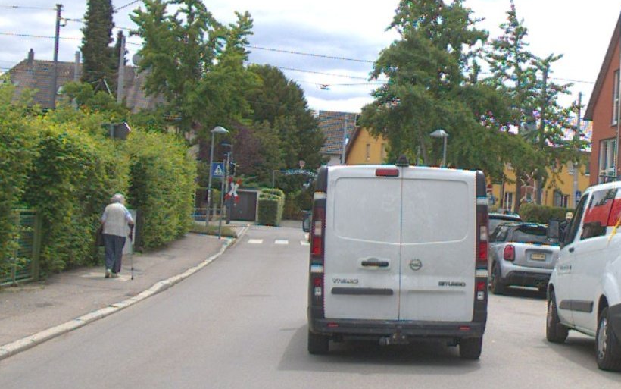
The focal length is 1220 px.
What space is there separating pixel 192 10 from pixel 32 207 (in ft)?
110

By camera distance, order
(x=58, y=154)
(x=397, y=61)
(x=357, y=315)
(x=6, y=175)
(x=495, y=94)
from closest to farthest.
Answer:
1. (x=357, y=315)
2. (x=6, y=175)
3. (x=58, y=154)
4. (x=397, y=61)
5. (x=495, y=94)

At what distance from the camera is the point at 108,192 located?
2573 cm

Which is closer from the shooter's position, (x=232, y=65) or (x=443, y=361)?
(x=443, y=361)

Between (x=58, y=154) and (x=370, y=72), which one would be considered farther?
(x=370, y=72)

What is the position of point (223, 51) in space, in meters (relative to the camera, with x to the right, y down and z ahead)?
(-3.83, -6.05, 55.08)

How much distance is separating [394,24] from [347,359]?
138ft

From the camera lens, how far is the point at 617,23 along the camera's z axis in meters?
47.8

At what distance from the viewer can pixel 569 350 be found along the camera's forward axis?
14.3 metres

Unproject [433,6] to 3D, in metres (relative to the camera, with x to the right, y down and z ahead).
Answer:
(5.46, -7.93, 53.97)

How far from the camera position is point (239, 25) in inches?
2252

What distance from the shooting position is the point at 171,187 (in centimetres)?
3666

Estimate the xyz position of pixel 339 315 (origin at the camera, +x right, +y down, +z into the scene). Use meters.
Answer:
(0.29, 1.12, 11.94)

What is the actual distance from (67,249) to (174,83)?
102 ft

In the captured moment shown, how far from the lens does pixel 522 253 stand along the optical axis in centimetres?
2405

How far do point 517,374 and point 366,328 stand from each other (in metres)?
1.51

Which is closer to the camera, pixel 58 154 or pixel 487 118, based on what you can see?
pixel 58 154

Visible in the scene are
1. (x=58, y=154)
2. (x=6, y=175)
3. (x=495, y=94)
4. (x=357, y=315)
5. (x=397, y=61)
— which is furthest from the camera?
(x=495, y=94)

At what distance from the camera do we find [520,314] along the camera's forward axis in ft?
63.7

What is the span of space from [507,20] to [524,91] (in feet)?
13.7

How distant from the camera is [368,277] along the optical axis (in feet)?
39.1

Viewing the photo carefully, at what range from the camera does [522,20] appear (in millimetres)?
63420

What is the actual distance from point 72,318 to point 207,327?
1755 mm
